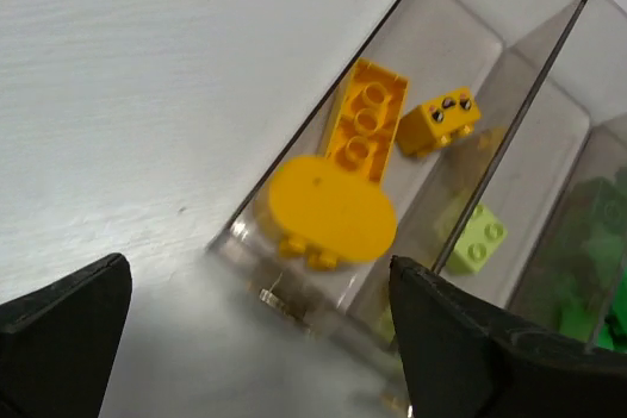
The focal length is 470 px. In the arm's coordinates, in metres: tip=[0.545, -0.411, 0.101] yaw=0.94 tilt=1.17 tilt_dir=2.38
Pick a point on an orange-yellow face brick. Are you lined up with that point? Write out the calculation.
Orange-yellow face brick: pixel (444, 119)
Where the gripper would land if it went straight down: (214, 291)
Offset right in the image ≈ 0.106 m
Offset up in the image ≈ 0.086 m
Image right, in the arm's axes = (cos(yaw), sin(yaw)) = (cos(0.94), sin(0.94)) = (0.590, 0.808)
Image up, in the arm's axes = (-sin(yaw), cos(yaw)) = (-0.808, 0.590)
Move = offset right · image right + offset up · image up = 0.106 · (0.590, 0.808) + 0.086 · (-0.808, 0.590) = (-0.007, 0.136) m
Target = tip + move = (0.545, -0.411) + (-0.007, 0.136) = (0.538, -0.275) m
Length of the move = √((-0.007)² + 0.136²) = 0.136 m
Lined up (within 0.02 m)? 0.136 ≥ 0.02, so no
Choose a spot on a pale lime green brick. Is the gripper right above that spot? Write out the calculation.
Pale lime green brick: pixel (483, 234)
Where the gripper would land if it went straight down: (214, 291)
Offset right in the image ≈ 0.135 m
Offset up in the image ≈ 0.032 m
Image right, in the arm's axes = (cos(yaw), sin(yaw)) = (cos(0.94), sin(0.94)) = (0.590, 0.808)
Image up, in the arm's axes = (-sin(yaw), cos(yaw)) = (-0.808, 0.590)
Move = offset right · image right + offset up · image up = 0.135 · (0.590, 0.808) + 0.032 · (-0.808, 0.590) = (0.054, 0.128) m
Target = tip + move = (0.545, -0.411) + (0.054, 0.128) = (0.599, -0.283) m
Length of the move = √(0.054² + 0.128²) = 0.139 m
Lined up (within 0.02 m)? 0.139 ≥ 0.02, so no
